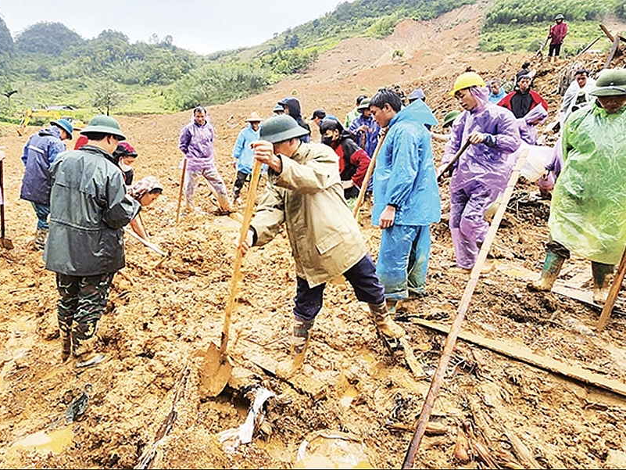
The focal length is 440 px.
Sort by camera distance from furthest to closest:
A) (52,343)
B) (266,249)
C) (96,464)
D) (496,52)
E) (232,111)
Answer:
(496,52) > (232,111) > (266,249) > (52,343) > (96,464)

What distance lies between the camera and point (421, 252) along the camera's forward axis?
12.9ft

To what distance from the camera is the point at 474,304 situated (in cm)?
385

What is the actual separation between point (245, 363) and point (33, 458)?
3.96 feet

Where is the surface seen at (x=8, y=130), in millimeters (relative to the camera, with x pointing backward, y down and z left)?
(-19637, -4492, 13146)

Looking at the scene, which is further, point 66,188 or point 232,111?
point 232,111

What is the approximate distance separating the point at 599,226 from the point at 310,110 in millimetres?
18288

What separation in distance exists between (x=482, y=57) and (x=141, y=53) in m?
56.0

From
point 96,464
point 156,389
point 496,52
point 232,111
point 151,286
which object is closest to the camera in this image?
point 96,464

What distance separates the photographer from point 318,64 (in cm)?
3719

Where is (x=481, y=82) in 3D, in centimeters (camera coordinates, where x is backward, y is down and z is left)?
(-400, -139, -154)

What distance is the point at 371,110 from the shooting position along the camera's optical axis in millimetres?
3685

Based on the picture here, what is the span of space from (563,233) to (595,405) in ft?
5.08

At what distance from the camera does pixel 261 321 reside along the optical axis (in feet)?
12.0

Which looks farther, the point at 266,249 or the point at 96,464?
the point at 266,249

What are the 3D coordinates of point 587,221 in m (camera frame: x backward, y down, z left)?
(-3.43, -0.11, -2.18)

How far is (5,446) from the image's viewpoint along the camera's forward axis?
2496mm

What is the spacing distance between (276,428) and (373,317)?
1.16m

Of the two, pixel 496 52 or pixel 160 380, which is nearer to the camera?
pixel 160 380

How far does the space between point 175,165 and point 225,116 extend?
9.24 meters

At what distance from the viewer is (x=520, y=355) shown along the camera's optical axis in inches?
117

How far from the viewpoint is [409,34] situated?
4268 cm

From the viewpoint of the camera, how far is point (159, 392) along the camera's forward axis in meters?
2.82
